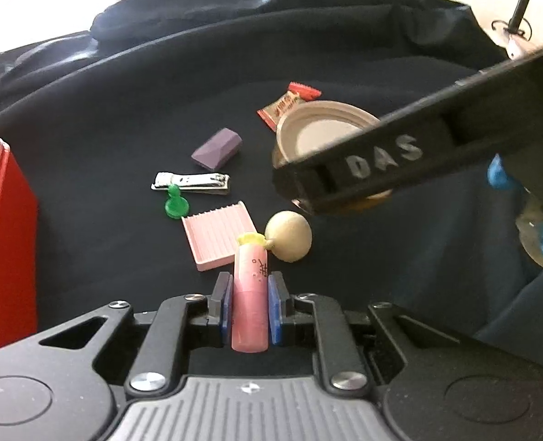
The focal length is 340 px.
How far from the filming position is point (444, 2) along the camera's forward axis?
0.387m

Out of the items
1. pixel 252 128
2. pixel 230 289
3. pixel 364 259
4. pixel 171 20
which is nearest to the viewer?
pixel 230 289

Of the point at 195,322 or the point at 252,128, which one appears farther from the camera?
the point at 252,128

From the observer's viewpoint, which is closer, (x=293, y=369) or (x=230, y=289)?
(x=230, y=289)

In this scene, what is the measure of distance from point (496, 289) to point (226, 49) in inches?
12.34

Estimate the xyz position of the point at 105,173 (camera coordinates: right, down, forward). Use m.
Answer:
(-0.128, -0.035, 0.242)

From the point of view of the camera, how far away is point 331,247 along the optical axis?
225 millimetres

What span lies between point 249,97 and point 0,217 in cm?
23.5

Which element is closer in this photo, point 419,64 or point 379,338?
point 379,338

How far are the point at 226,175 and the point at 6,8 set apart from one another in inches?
170.42

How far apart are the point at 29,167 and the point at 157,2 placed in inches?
10.68

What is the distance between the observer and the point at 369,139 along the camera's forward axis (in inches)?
3.30

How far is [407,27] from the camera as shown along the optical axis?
387 mm

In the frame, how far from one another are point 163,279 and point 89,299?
49 mm

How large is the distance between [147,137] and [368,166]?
0.747 ft

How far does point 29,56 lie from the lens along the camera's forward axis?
0.307 metres

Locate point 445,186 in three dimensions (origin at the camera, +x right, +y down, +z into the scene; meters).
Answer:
(0.150, -0.027, 0.267)

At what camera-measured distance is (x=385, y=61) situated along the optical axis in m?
0.368

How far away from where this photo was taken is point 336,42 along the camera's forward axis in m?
0.353

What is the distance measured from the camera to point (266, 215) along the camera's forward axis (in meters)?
0.235

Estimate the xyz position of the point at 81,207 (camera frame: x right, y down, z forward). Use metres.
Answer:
(-0.138, -0.008, 0.223)

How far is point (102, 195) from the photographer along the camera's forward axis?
0.757ft

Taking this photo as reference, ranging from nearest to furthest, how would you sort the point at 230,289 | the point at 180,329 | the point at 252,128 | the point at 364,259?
the point at 180,329 < the point at 230,289 < the point at 364,259 < the point at 252,128
